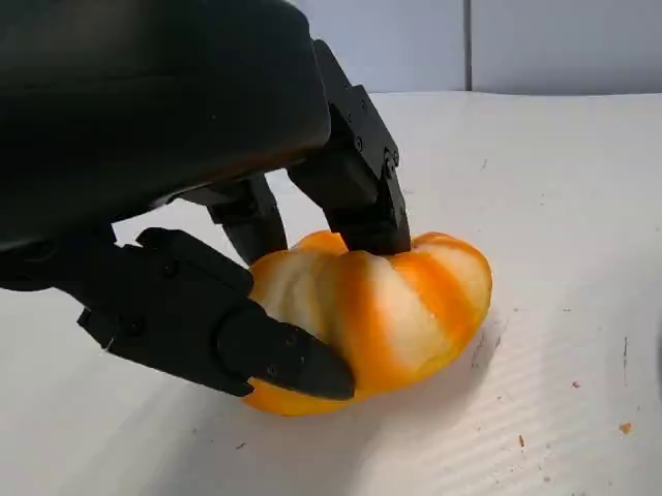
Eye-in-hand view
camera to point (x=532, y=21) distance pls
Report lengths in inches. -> 14.4 inches.
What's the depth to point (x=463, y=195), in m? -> 0.276 meters.
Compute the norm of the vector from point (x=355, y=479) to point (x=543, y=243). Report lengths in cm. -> 15.8 centimeters.
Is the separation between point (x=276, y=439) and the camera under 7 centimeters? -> No.
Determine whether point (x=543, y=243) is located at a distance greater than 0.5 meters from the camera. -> No.
